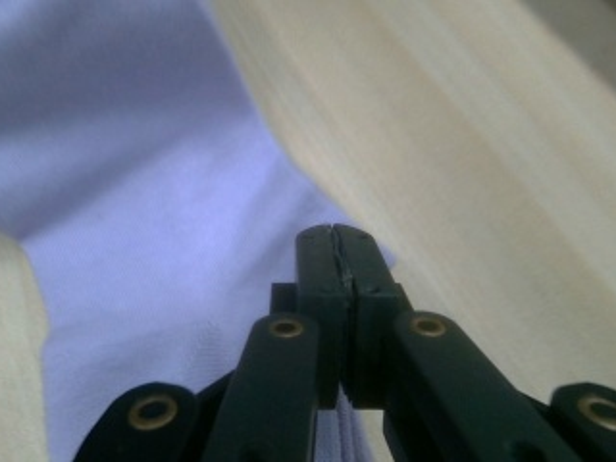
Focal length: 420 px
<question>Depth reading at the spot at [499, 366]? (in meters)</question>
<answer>Maybe 0.118 m.</answer>
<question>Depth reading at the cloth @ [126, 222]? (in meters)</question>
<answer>Maybe 0.115 m.</answer>
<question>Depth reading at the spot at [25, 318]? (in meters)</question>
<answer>Maybe 0.116 m.</answer>
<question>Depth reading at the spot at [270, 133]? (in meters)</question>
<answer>Maybe 0.136 m.</answer>
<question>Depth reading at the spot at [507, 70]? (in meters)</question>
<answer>Maybe 0.155 m.</answer>
